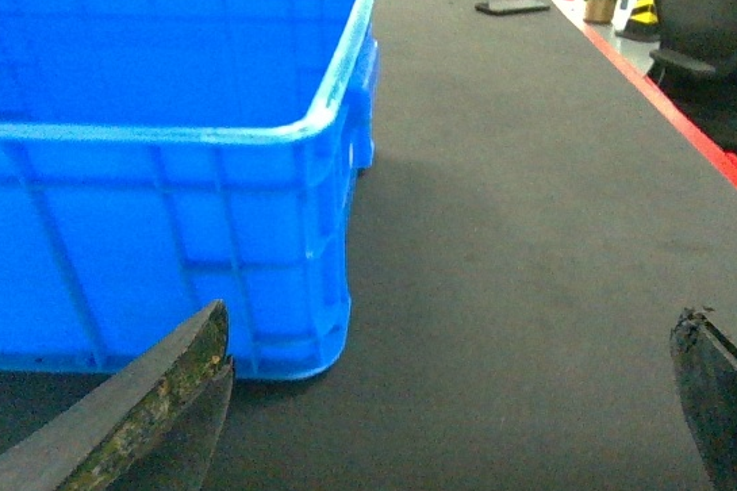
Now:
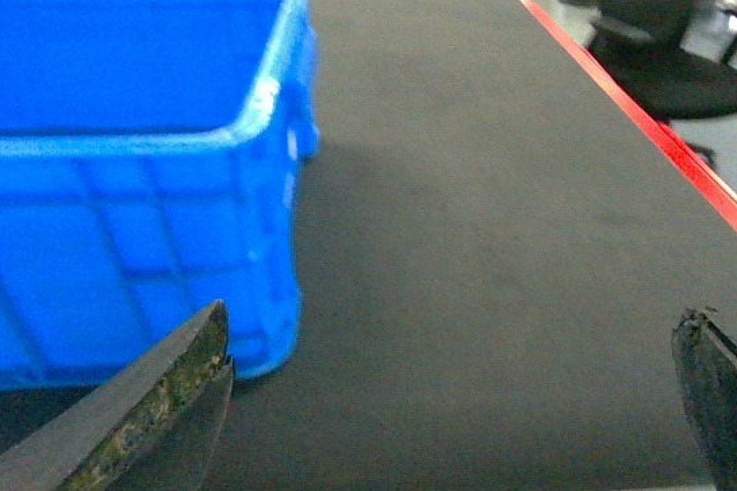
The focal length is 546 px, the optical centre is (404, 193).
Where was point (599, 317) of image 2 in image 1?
[660, 345]
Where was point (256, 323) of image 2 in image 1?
[308, 325]
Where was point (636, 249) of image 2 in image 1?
[700, 279]
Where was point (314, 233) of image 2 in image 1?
[366, 243]
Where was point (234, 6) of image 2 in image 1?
[301, 20]
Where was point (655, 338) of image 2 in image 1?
hidden
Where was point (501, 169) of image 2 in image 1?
[557, 191]
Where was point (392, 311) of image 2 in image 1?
[443, 325]
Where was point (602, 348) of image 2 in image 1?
[663, 378]
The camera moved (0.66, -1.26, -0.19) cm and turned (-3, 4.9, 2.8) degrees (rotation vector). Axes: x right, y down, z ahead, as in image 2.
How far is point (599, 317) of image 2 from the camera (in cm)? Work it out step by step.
Match in image 1: (660, 345)
Lens distortion: small
Without the rotation = (660, 345) rotated by (3, -4.9, -2.8) degrees = (608, 299)
Parallax in y = 299 − 317 = -18 px
Pixels from centre = 299 − 193 = 106 px
Depth = (focal length × move down − pixels from centre × move ahead) / parallax = (546 × (-1.26) − 106 × (-0.19)) / (-18) = (-687.96 − (-20.14)) / (-18) = -667.82 / (-18) = 37.1 cm
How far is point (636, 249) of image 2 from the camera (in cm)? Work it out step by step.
Match in image 1: (700, 279)
Lens distortion: small
Without the rotation = (700, 279) rotated by (3, -4.9, -2.8) degrees = (644, 234)
Parallax in y = 234 − 249 = -15 px
Pixels from centre = 234 − 193 = 41 px
Depth = (focal length × move down − pixels from centre × move ahead) / parallax = (546 × (-1.26) − 41 × (-0.19)) / (-15) = (-687.96 − (-7.79)) / (-15) = -680.17 / (-15) = 45.3 cm
